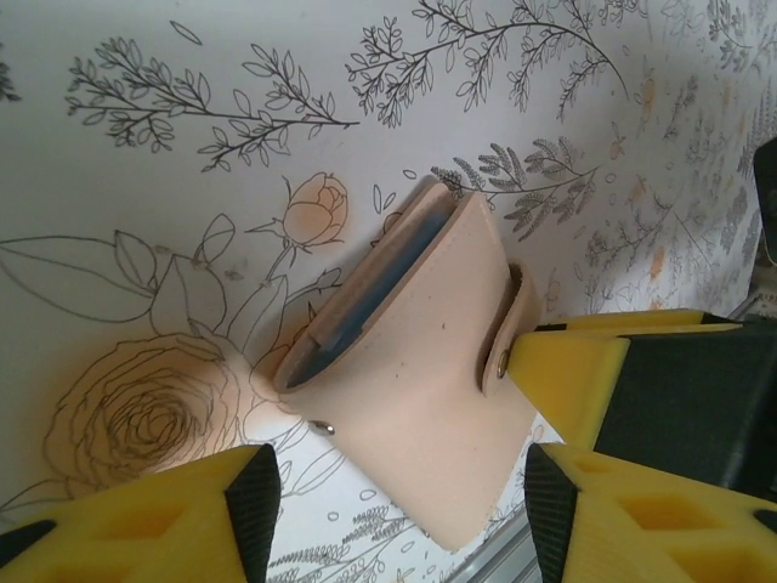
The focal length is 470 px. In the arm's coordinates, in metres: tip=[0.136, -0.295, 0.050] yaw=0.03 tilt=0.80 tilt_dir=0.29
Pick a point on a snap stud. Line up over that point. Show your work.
Snap stud: pixel (322, 425)
Where the gripper would land: (321, 417)
Error right in the image ≈ 0.002 m
Error up in the image ≈ -0.004 m
Image right, in the arm's axes = (cos(yaw), sin(yaw)) = (cos(0.03), sin(0.03)) = (1.000, 0.030)
Image up, in the arm's axes = (-sin(yaw), cos(yaw)) = (-0.030, 1.000)
Move = error right * image right + error up * image up = 0.002 * (1.000, 0.030) + (-0.004) * (-0.030, 1.000) = (0.002, -0.004) m
Goal = tip + move = (0.136, -0.295) + (0.002, -0.004) = (0.138, -0.299) m
Distance to move = sqrt(0.002^2 + (-0.004)^2) = 0.004 m
Lined up before moving (within 0.02 m)? 0.004 < 0.02, so yes
